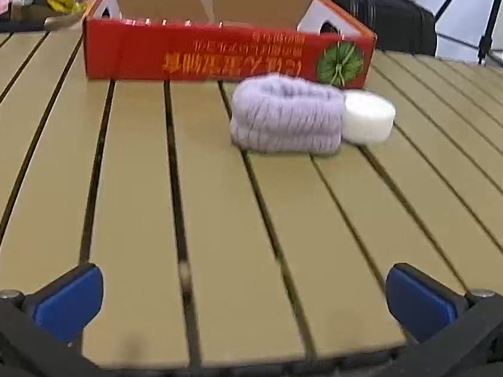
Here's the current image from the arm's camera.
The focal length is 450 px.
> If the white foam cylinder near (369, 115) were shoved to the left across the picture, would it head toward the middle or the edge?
the middle
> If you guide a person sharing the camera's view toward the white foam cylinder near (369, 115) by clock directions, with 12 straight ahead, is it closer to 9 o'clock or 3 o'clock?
3 o'clock
